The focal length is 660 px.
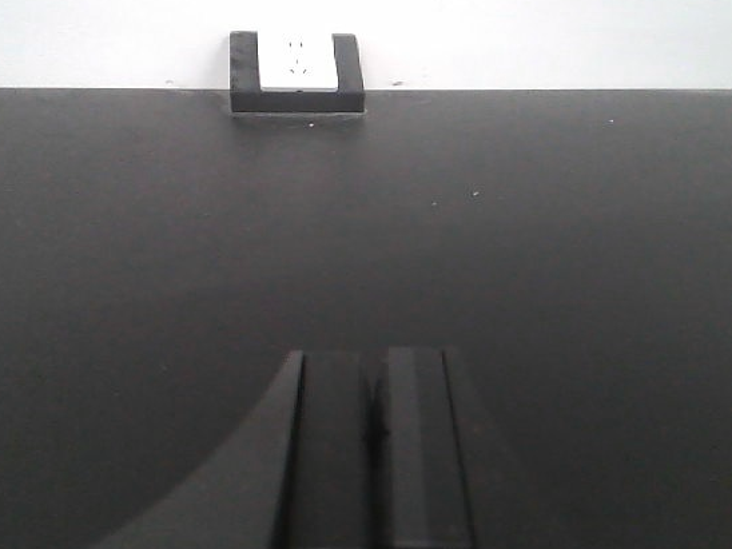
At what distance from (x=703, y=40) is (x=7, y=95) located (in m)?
0.85

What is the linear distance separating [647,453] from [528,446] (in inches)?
2.25

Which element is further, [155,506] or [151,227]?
[151,227]

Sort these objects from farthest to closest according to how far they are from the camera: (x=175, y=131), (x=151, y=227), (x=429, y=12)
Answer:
(x=429, y=12)
(x=175, y=131)
(x=151, y=227)

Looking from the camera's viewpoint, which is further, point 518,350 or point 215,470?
point 518,350

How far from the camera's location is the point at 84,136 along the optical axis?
625mm

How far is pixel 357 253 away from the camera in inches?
18.50

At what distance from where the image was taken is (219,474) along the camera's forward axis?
8.6cm

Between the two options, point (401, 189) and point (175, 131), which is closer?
point (401, 189)

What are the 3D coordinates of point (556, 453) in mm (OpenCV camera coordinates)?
(90, 85, 320)

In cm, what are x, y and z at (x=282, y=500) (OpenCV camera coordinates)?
(-1.0, 2.7, 8.1)

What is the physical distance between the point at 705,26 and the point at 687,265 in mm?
525

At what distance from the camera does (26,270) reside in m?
0.43

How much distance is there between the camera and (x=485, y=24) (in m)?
0.79

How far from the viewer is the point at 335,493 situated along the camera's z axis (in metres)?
0.09

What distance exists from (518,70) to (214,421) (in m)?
0.66

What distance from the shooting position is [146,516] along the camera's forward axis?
0.270 feet

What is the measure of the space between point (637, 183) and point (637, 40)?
1.101ft

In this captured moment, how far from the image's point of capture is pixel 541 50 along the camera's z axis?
821mm

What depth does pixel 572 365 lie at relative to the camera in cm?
37.7

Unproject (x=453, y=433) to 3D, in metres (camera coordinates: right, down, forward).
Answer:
(0.012, 0.022, 0.095)

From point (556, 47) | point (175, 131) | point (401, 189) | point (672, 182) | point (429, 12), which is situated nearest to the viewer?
point (401, 189)

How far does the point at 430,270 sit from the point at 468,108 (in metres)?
0.37
